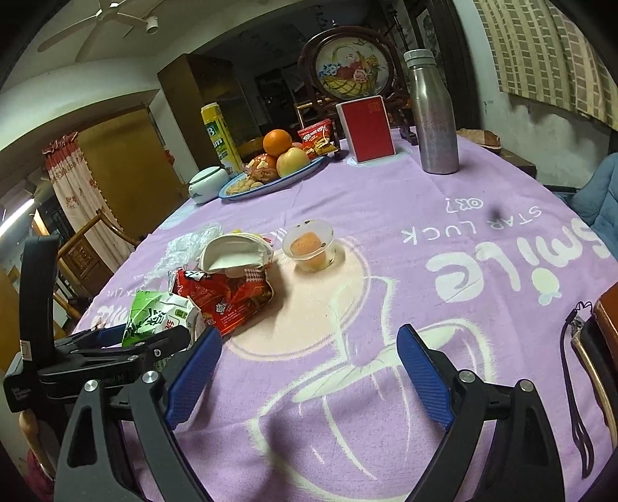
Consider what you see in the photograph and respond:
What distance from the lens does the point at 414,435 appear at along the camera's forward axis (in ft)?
0.323

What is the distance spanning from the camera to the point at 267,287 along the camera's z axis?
208 millimetres

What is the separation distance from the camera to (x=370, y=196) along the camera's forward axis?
1.112 ft

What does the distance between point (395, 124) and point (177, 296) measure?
632mm

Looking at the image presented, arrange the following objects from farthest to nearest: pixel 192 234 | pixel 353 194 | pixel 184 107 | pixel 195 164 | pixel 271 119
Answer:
pixel 271 119, pixel 195 164, pixel 184 107, pixel 353 194, pixel 192 234

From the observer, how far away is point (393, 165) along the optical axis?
42.4 centimetres

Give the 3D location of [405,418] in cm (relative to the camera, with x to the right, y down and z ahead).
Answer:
(5.5, 9.0, 10.9)

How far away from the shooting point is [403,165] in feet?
1.342

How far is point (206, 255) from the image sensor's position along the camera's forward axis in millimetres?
182

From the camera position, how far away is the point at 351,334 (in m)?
0.171

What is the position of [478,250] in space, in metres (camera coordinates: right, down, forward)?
(0.159, -0.012, 0.186)

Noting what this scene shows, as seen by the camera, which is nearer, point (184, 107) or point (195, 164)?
point (184, 107)

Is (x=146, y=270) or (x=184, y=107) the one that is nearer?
(x=146, y=270)

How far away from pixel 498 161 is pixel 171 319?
525mm

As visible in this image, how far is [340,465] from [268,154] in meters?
0.593

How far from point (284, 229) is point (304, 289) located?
0.136 m

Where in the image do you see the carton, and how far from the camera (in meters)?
(155, 317), 0.161 meters

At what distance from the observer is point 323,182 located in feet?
1.466
